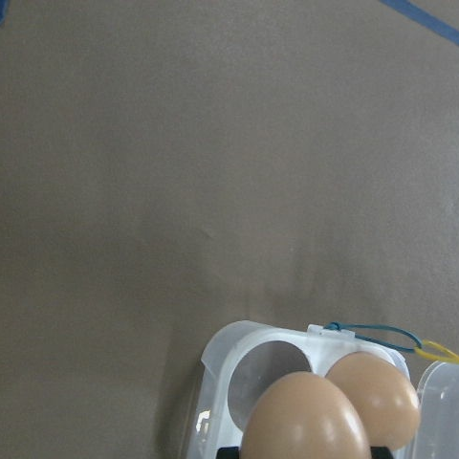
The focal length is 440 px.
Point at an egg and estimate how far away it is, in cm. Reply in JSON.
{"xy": [303, 418], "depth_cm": 14.9}
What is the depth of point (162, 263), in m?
0.206
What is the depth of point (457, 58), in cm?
29.9
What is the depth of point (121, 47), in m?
0.201
